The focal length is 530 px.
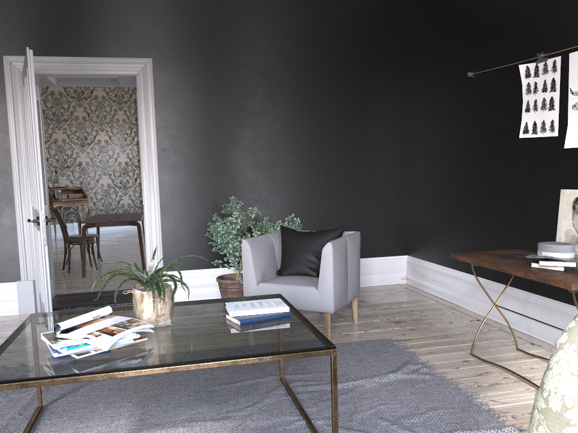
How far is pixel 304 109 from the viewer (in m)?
5.85

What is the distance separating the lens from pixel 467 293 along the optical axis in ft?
16.4

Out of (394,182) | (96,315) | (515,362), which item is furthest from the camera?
(394,182)

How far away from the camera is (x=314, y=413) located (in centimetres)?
286

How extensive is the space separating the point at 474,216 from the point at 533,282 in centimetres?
92

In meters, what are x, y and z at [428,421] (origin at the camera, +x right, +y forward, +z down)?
(0.72, 2.74, 1.06)

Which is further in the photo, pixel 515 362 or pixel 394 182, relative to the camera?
pixel 394 182

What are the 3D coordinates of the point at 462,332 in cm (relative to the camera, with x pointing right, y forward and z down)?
(140, 428, 93)

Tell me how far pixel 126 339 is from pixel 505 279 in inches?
132

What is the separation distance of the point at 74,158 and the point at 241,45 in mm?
8595

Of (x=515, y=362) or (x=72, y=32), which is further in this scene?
(x=72, y=32)

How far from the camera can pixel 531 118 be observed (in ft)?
13.4

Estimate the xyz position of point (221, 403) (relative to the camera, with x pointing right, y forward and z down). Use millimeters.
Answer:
(-386, 3014, 1075)

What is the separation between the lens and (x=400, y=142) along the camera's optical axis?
6.13 metres

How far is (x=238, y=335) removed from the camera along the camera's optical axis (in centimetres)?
244

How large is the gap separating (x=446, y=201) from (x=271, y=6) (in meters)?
2.74

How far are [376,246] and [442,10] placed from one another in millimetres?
2570

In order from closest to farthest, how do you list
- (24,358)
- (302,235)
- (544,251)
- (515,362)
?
(24,358) < (544,251) < (515,362) < (302,235)

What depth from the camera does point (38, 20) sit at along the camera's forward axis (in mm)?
5172

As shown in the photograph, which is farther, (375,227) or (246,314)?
(375,227)

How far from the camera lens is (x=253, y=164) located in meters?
5.75

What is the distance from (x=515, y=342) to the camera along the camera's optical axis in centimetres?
380

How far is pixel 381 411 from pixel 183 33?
4254 millimetres
